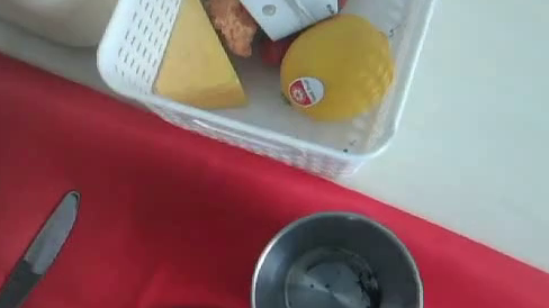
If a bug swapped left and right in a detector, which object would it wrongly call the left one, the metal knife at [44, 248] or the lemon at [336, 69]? the lemon
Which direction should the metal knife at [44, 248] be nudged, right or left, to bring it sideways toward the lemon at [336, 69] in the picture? right
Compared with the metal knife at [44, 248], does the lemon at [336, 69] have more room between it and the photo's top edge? no
